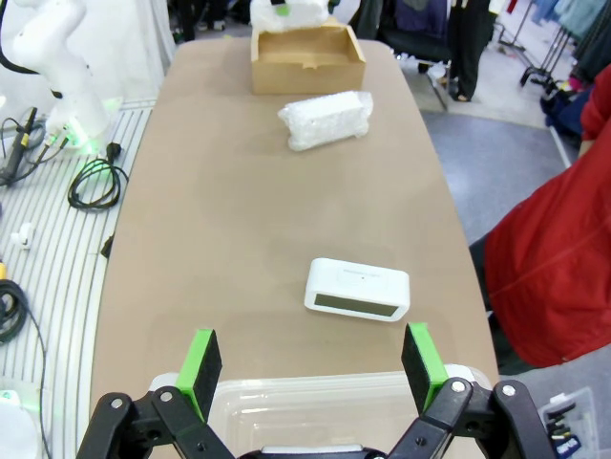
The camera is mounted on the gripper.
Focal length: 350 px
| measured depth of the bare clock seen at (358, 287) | 43.0cm |
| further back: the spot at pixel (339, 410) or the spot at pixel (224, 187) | the spot at pixel (224, 187) |
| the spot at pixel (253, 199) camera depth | 57.6cm |
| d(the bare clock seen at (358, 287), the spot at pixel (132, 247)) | 36.0cm |
